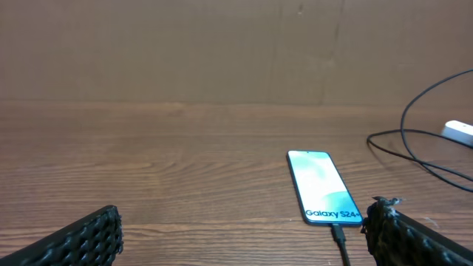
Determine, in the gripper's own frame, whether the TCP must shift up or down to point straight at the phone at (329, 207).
Move the gripper down.
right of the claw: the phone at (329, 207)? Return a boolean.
True
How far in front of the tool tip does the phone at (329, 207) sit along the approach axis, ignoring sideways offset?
Estimated 173 mm.
